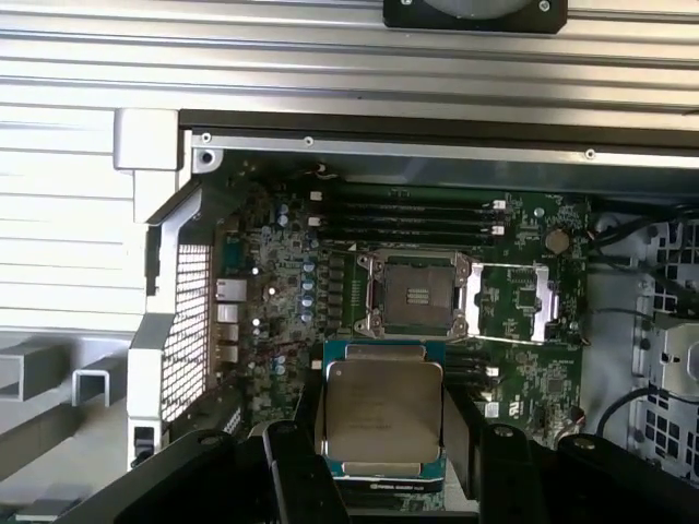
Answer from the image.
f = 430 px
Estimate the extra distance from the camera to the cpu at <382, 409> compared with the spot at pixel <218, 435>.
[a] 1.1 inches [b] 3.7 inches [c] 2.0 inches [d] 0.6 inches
c
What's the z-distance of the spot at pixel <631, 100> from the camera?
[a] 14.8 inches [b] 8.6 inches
a
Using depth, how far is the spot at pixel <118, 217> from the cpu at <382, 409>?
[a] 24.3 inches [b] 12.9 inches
b
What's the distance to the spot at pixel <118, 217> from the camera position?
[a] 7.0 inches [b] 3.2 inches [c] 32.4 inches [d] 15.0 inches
d
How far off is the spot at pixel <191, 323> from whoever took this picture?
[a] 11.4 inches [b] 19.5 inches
a
